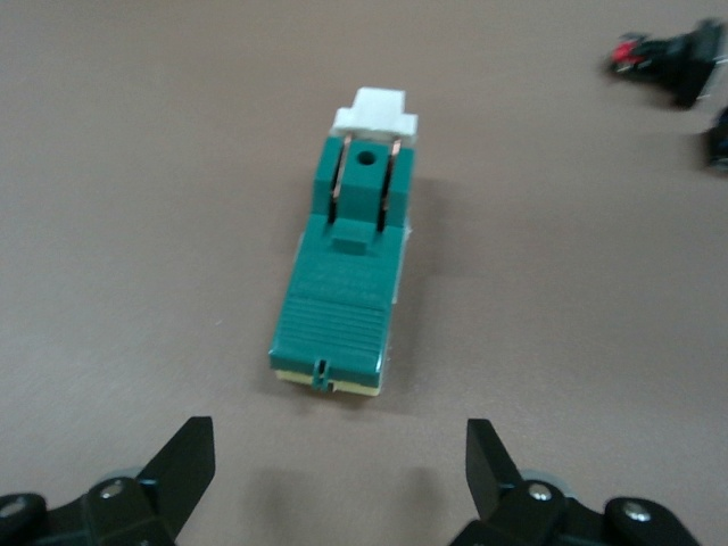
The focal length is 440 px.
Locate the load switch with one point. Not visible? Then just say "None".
x=347, y=284
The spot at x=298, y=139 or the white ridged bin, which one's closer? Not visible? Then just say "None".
None
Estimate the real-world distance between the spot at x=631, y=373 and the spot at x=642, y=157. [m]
0.145
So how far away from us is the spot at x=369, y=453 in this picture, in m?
0.176
